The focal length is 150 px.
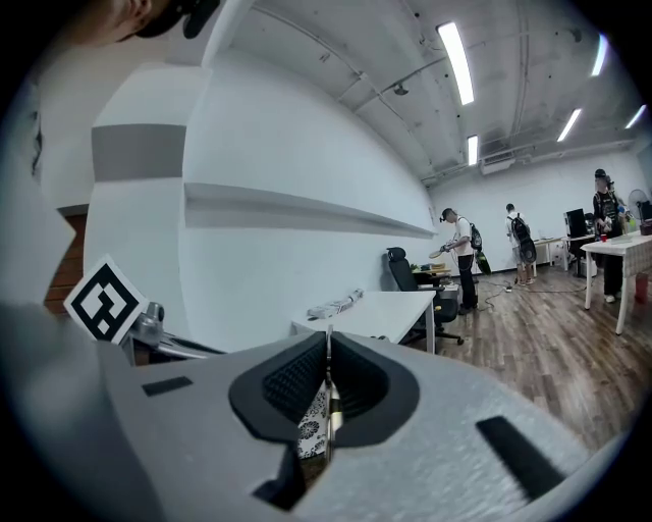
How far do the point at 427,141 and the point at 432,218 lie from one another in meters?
2.123

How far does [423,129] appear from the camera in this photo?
84.91 inches

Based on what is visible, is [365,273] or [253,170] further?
[365,273]

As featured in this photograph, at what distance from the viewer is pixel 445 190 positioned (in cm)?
373.7

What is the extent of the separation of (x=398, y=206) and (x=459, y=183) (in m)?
3.507

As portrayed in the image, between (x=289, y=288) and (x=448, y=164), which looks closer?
(x=289, y=288)

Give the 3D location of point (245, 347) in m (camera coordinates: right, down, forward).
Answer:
(-0.423, 0.459, 0.679)

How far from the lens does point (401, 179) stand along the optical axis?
7.948 ft

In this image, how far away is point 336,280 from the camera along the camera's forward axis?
118.7 cm

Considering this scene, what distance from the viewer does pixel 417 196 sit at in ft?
9.795

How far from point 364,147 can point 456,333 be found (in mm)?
2547

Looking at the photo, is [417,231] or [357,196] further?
[417,231]

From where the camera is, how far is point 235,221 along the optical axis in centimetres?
75.1

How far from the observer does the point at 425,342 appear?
4.735 feet

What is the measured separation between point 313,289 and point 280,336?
370mm

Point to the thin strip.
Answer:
(328, 393)

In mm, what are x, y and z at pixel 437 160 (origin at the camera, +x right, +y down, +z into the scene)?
(2792, -2472, 2992)

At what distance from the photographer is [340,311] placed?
94.0cm
